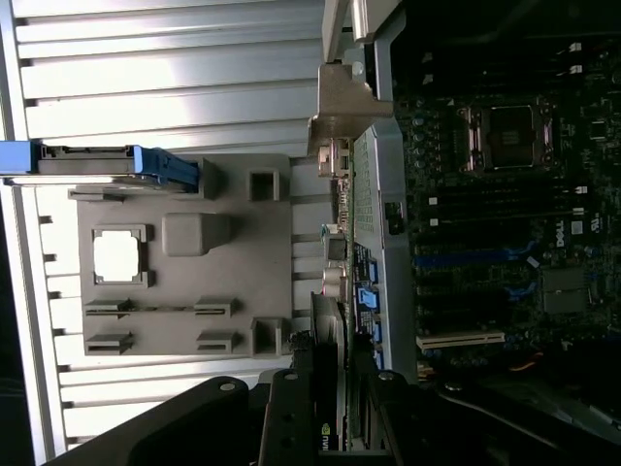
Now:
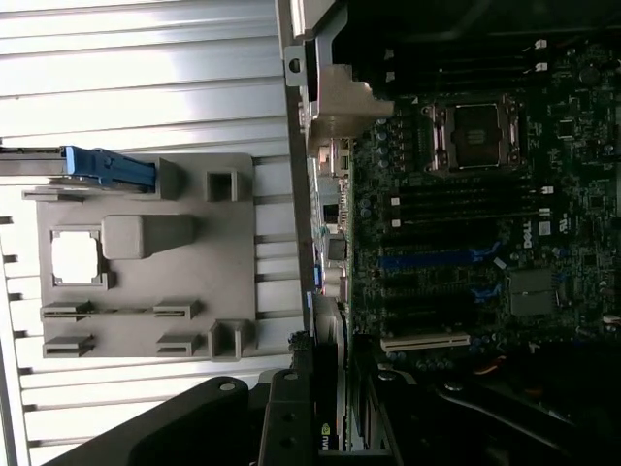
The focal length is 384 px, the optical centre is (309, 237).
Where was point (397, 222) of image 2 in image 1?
[435, 221]
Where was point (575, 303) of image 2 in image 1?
[607, 301]
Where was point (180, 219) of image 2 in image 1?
[221, 218]
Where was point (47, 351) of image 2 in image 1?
[89, 349]
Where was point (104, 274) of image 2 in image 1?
[144, 272]
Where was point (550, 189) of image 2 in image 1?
[584, 189]
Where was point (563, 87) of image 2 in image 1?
[595, 89]
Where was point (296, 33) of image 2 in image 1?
[357, 36]
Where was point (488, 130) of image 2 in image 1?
[522, 131]
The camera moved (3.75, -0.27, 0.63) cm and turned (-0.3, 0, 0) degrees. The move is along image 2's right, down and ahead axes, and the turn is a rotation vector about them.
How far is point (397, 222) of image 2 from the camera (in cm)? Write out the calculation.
Match in image 1: (435, 221)
Lens distortion: small
Corrected for the turn = (435, 221) rotated by (0.3, 0, 0) degrees = (435, 219)
Parallax in x = 435 - 397 = 38 px
Pixels from centre = 435 - 309 = 126 px
Depth = (focal length * move right - pixels from centre * move ahead) / parallax = (384 * 3.75 - 126 * 0.63) / 38 = (1440 - 79.38) / 38 = 1360.62 / 38 = 35.8 cm
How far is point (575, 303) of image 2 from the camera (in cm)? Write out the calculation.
Match in image 1: (607, 301)
Lens distortion: small
Corrected for the turn = (607, 301) rotated by (0.3, 0, 0) degrees = (607, 299)
Parallax in x = 607 - 575 = 32 px
Pixels from centre = 607 - 309 = 298 px
Depth = (focal length * move right - pixels from centre * move ahead) / parallax = (384 * 3.75 - 298 * 0.63) / 32 = (1440 - 187.74) / 32 = 1252.26 / 32 = 39.1 cm
